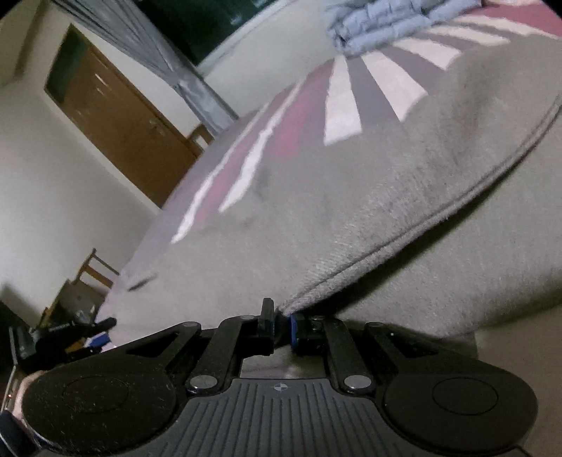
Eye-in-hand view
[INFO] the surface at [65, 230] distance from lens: 163 cm.
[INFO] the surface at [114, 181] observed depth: 213 cm.
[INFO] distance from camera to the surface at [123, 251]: 205 cm.
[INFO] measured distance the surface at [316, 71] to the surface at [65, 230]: 214 cm.
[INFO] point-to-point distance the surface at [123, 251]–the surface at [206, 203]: 197 cm.
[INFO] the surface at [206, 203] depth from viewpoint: 53 cm.
